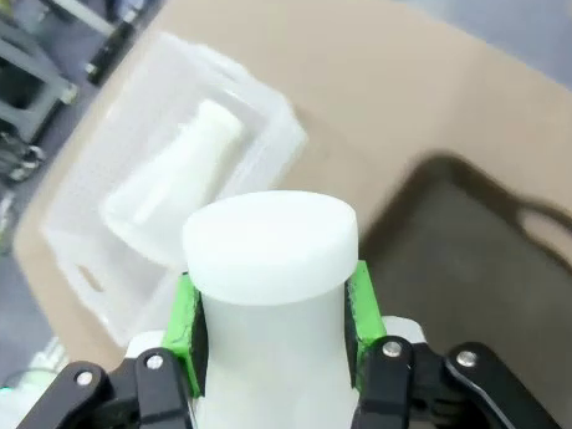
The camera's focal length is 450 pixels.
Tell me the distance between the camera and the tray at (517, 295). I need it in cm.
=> ~33.6 cm.
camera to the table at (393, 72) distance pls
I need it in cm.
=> ~43.6 cm.
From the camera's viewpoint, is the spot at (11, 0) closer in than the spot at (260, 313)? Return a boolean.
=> False
